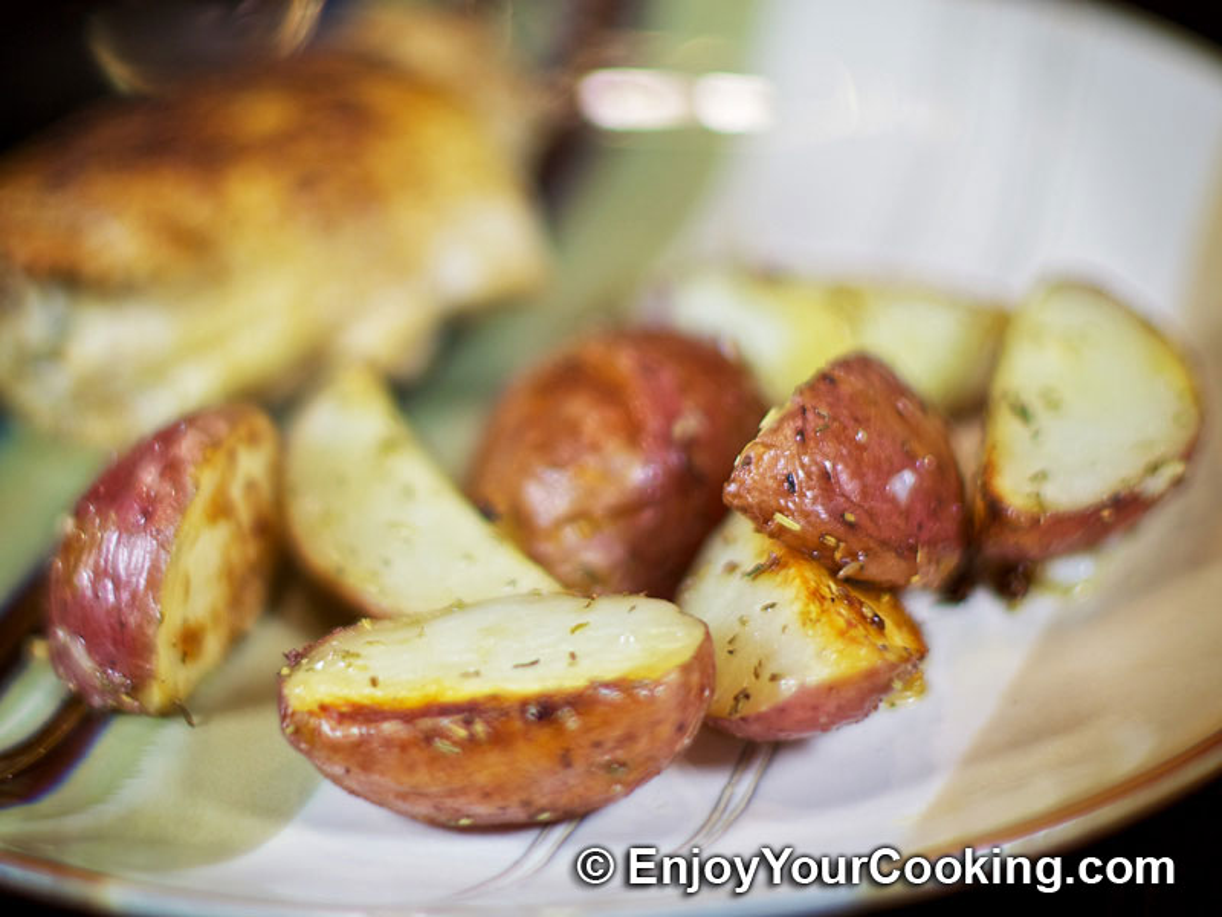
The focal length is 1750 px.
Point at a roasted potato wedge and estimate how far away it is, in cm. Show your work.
Location: (503, 706)
Endpoints: (283, 728), (711, 685)
Size in pixels = sqrt((711 - 283)**2 + (728 - 685)**2) = 430 px
Real size ~ 5.3 cm
Distance = focal length * real size / size in pixels = 1750 * 5.3 / 430 = 21.6 cm
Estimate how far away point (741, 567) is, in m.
0.241
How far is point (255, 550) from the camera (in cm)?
26.5
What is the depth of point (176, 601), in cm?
24.2
